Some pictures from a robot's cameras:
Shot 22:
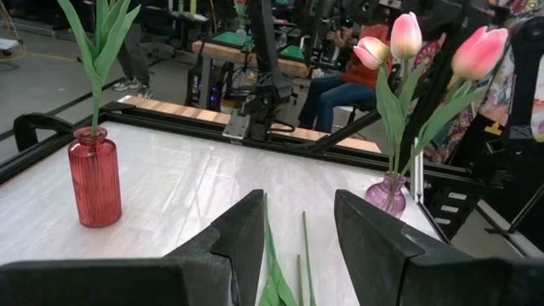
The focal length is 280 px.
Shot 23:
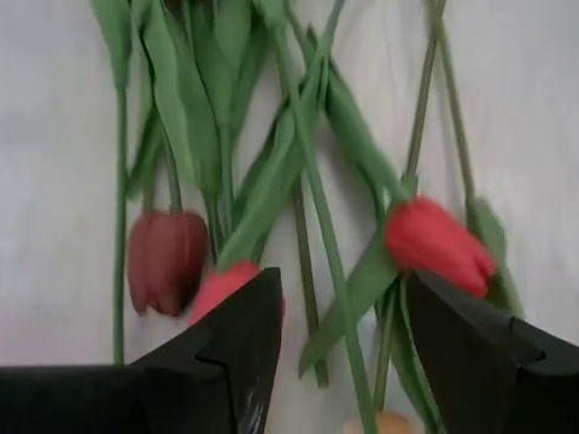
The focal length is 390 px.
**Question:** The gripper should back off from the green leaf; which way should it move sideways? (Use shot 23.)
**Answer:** right

